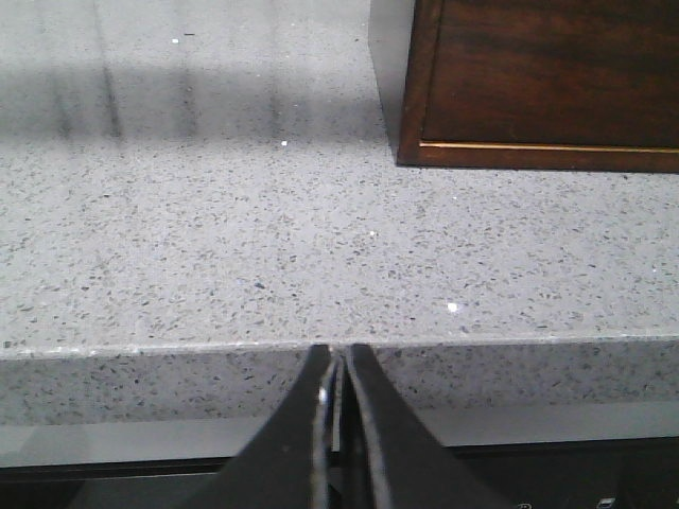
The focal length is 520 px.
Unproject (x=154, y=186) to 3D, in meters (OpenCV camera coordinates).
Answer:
(-0.096, -0.024, 0.271)

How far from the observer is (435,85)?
262mm

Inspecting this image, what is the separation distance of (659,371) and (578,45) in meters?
0.153

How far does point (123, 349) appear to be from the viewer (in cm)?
18.4

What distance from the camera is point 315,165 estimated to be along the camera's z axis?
0.292 meters

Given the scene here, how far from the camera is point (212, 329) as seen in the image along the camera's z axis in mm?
192

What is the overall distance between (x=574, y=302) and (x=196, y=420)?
0.155m

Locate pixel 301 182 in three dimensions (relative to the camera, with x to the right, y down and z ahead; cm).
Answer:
(-2.0, -2.7, 27.8)

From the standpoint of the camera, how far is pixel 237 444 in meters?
0.212

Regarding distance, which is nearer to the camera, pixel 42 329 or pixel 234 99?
pixel 42 329

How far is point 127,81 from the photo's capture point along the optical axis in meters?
0.387

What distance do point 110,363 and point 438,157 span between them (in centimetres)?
18.6

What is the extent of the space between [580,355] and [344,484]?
0.134 m

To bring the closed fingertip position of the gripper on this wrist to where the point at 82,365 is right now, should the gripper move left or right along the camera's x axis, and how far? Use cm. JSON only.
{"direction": "left", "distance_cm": 8.9}

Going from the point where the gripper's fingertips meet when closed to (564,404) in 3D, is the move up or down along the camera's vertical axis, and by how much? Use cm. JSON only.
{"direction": "down", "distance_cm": 3.5}

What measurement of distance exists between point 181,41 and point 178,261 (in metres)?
0.315

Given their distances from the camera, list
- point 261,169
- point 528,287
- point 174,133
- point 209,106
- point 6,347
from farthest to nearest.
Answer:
point 209,106 > point 174,133 > point 261,169 > point 528,287 > point 6,347

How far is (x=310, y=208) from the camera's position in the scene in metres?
0.258

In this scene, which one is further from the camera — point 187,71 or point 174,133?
point 187,71

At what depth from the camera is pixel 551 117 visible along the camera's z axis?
10.82 inches

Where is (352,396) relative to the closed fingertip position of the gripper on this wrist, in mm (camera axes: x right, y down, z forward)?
(3, -5, -27)

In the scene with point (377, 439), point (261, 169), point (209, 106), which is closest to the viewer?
point (377, 439)

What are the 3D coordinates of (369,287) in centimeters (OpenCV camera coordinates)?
(1.2, 2.2, 21.3)

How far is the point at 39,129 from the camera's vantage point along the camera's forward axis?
319 millimetres

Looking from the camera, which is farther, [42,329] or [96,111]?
[96,111]

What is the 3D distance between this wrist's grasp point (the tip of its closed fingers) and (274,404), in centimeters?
9.5

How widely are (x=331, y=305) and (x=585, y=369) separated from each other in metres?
0.099
